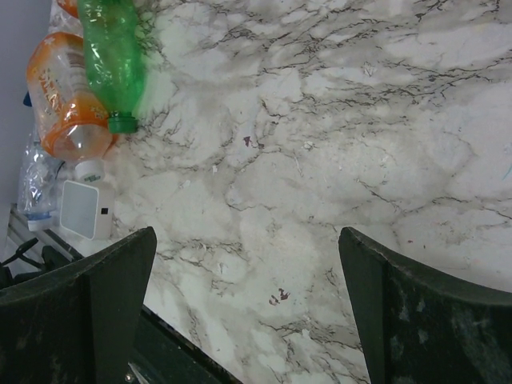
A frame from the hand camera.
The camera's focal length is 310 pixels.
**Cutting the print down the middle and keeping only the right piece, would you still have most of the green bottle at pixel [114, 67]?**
no

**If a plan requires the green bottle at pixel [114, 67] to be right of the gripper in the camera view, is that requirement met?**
no

